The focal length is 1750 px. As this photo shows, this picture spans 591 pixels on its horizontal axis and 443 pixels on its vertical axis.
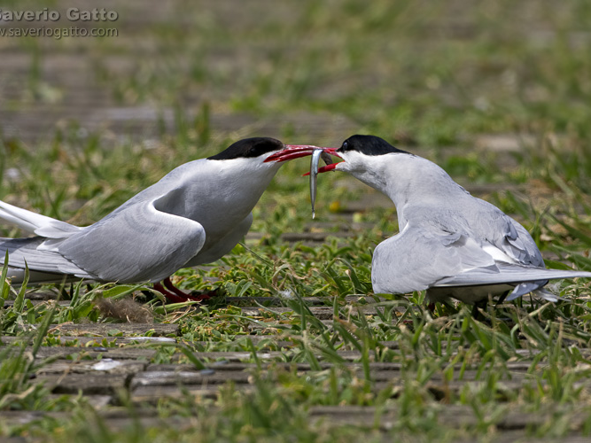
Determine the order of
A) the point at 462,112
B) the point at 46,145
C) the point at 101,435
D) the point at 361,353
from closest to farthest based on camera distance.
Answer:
the point at 101,435
the point at 361,353
the point at 46,145
the point at 462,112

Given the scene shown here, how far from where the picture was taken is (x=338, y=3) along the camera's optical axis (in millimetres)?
19156

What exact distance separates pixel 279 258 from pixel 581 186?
2.54m

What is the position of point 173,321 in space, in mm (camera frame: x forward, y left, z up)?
(5910, 412, -336)

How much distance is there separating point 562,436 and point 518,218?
4778 millimetres

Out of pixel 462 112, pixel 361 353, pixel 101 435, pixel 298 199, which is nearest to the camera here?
pixel 101 435

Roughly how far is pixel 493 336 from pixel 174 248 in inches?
53.0

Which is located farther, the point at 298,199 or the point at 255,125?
the point at 255,125

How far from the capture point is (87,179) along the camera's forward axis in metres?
9.72

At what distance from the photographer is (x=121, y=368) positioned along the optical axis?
4.93m

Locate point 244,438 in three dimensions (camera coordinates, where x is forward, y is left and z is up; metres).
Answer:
(3.94, 0.12, -0.49)

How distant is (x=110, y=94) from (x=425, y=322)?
8.71 m

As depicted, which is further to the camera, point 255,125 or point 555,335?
point 255,125

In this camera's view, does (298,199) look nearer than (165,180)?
No

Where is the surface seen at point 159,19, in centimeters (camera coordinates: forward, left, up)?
(1811, 140, 208)

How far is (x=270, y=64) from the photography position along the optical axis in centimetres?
1562

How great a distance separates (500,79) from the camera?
52.1 ft

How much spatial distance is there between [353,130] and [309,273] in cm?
520

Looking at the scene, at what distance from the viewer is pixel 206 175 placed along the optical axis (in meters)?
6.46

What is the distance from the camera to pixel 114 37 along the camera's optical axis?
1694cm

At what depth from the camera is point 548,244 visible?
25.2 ft

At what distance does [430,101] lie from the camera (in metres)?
13.9

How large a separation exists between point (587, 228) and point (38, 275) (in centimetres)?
264
